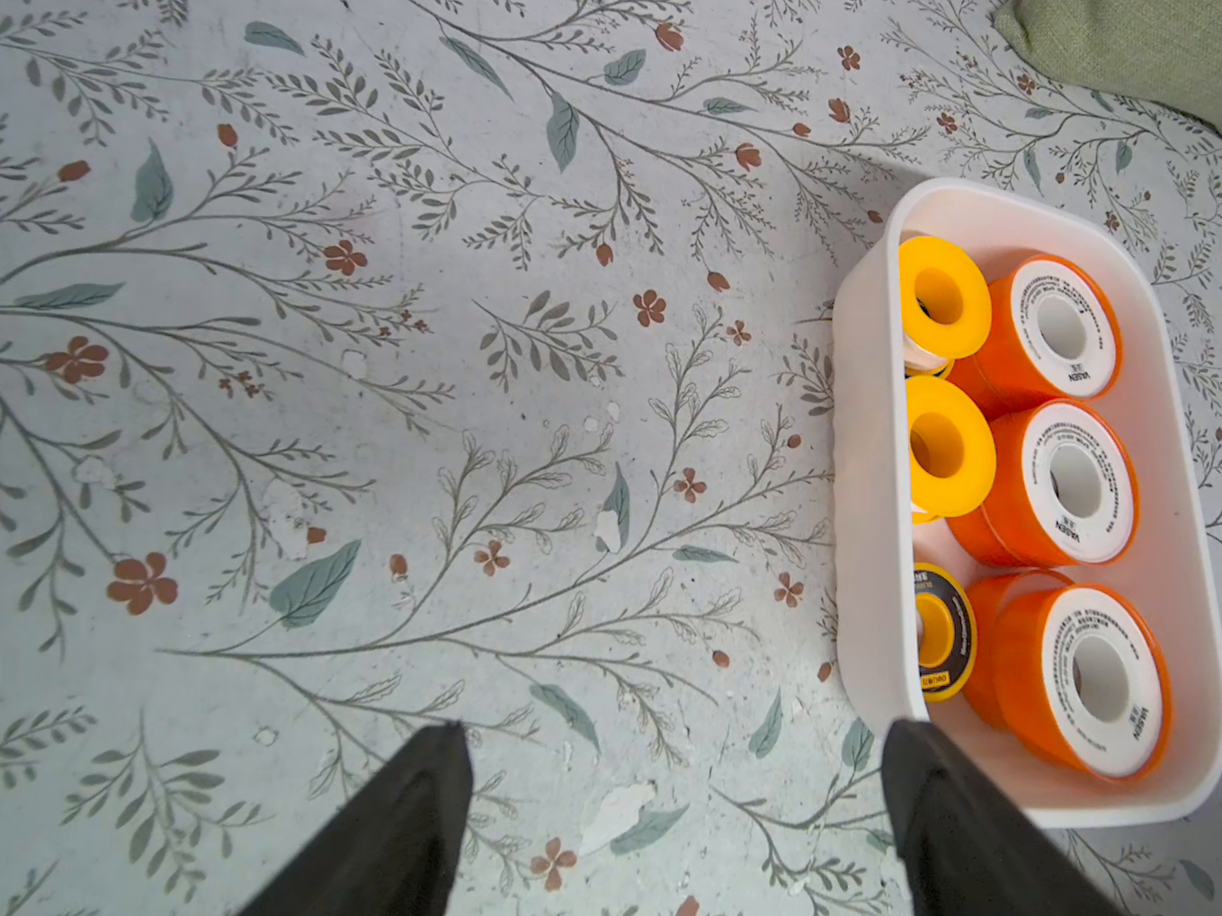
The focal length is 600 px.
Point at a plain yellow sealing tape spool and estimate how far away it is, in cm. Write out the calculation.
Pixel: (947, 300)
Opposite edges: (943, 239), (948, 358)
Apparent size = sqrt((948 - 943)**2 + (358 - 239)**2) = 119 px
True size ~ 5.4 cm
Depth = focal length * true size / apparent size = 600 * 5.4 / 119 = 27.2 cm
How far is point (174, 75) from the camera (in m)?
0.238
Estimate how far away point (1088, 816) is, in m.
0.220
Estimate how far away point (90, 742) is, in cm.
18.3
